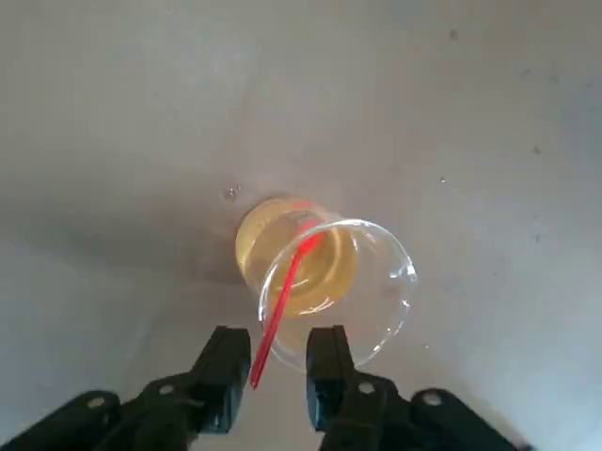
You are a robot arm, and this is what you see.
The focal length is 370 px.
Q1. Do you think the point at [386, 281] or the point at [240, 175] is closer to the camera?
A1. the point at [386, 281]

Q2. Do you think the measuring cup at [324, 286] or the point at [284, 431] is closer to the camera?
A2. the measuring cup at [324, 286]

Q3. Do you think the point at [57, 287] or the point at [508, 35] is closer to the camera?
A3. the point at [57, 287]

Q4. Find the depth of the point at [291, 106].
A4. 0.236 m

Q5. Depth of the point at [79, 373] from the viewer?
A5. 0.234 m

